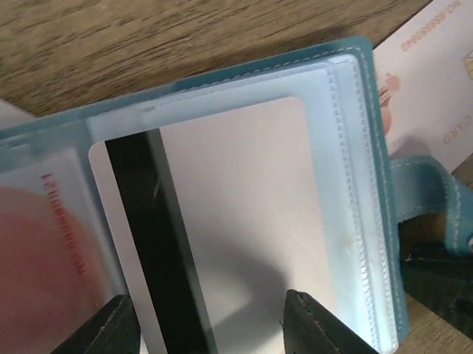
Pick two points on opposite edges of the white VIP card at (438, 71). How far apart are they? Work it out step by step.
True span ≈ 5.7 cm
Edge pixels: (429, 5), (452, 170)
Span in pixels = √((452 - 429)² + (170 - 5)²) = 167 px
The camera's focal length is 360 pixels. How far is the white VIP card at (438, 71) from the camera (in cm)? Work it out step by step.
Distance from the camera = focal length × true span / span in pixels = 360 × 5.7 / 167 = 12.3 cm
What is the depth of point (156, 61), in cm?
9.2
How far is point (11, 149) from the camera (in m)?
0.076
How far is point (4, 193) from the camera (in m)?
0.079
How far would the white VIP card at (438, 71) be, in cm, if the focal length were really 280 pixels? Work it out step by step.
Distance from the camera = focal length × true span / span in pixels = 280 × 5.7 / 167 = 9.6 cm
